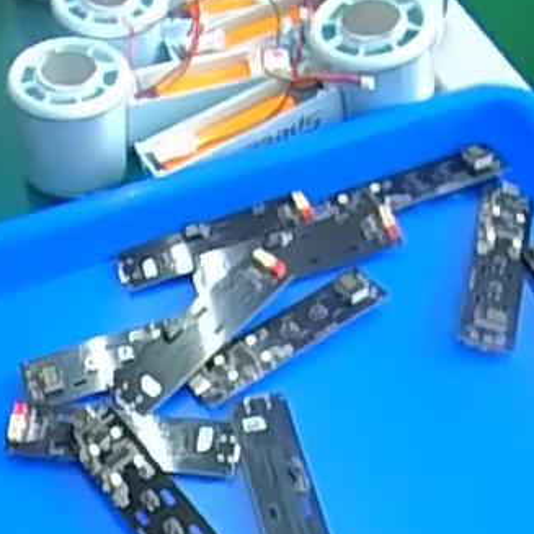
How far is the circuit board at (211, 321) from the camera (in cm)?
41.0
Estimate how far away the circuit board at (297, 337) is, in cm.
40.7
